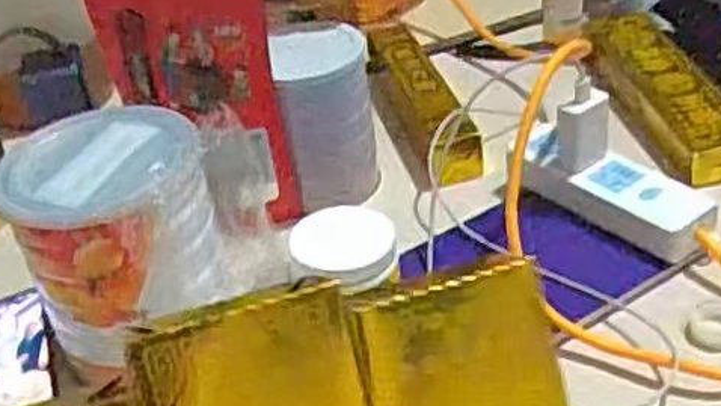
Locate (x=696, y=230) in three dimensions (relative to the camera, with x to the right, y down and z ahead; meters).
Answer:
(0.243, 0.020, 0.696)

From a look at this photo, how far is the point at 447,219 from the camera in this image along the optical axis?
766mm

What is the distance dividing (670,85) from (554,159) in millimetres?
161

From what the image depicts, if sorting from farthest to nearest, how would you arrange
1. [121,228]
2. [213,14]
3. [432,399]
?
1. [213,14]
2. [121,228]
3. [432,399]

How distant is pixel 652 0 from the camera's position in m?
1.683

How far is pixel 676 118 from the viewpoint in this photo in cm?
83.8

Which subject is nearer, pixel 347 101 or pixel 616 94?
pixel 347 101

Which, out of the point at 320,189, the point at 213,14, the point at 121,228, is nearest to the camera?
the point at 121,228

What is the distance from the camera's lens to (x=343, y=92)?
78.2 centimetres

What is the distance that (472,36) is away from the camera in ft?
3.395

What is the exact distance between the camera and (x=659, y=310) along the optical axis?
673mm

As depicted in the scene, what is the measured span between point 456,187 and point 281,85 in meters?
0.175

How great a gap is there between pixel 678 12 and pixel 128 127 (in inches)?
48.90

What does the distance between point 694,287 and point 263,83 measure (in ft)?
1.159

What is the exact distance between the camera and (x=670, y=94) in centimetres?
85.4

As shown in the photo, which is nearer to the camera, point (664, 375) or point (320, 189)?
point (664, 375)

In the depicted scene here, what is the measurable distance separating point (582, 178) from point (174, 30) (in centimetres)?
33.0

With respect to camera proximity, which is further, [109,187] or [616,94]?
[616,94]

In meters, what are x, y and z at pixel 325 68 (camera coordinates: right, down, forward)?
(-0.028, -0.105, 0.771)

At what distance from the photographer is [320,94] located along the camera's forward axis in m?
0.773

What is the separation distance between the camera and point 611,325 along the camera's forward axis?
2.198ft

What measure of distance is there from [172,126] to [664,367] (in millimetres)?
357

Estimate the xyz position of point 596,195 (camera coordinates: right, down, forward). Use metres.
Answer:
(0.180, -0.006, 0.738)
